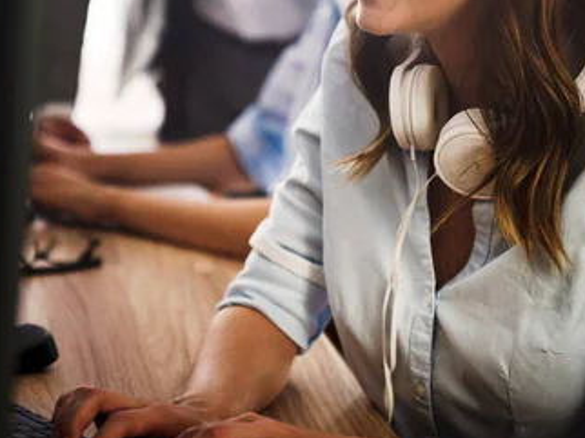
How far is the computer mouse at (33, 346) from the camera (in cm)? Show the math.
Edge pixels: (33, 323), (33, 374)
True size ≈ 4.8 cm
Size in the image = 374 − 323 = 51 px
Focal length ≈ 1240 px
Depth = focal length × true size ÷ size in the image = 1240 × 4.8 ÷ 51 = 116.7 cm
